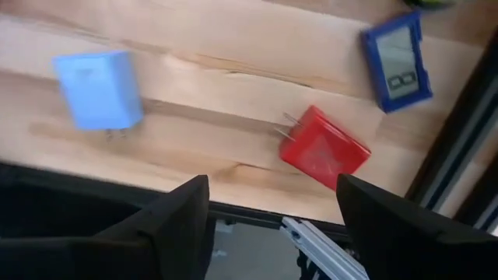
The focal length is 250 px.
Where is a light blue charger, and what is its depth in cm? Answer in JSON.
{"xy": [98, 89], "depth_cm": 18.1}
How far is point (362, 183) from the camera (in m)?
0.093
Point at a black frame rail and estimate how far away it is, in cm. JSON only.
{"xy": [459, 148], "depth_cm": 19.9}
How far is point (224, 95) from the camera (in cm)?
20.9
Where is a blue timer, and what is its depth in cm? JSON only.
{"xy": [397, 70], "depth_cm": 19.0}
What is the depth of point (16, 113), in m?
0.227
